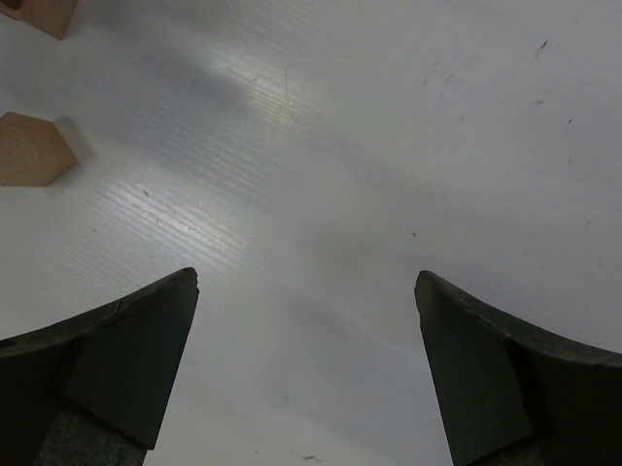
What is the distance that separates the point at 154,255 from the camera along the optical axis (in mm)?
237

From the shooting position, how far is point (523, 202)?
215mm

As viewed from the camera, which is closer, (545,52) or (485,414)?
(485,414)

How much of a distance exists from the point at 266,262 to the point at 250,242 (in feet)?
0.052

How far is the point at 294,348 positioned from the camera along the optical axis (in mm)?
235

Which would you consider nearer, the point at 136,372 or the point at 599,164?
the point at 136,372

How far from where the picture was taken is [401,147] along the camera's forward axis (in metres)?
0.218

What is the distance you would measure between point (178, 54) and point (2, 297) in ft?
0.641

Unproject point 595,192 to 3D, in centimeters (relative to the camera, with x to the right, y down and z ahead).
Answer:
(15.4, -2.1, 21.1)

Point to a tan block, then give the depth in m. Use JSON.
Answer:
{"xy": [34, 148], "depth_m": 0.206}

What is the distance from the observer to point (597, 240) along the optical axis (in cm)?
21.4

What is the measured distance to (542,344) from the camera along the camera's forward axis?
0.077 meters

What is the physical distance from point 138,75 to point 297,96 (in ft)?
0.318

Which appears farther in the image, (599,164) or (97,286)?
(97,286)

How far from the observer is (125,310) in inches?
3.90

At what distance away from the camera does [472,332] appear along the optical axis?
0.304ft

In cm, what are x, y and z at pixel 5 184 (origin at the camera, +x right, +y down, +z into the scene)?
(-17.4, -2.6, 21.0)

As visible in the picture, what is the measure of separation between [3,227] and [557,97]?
34.4 cm
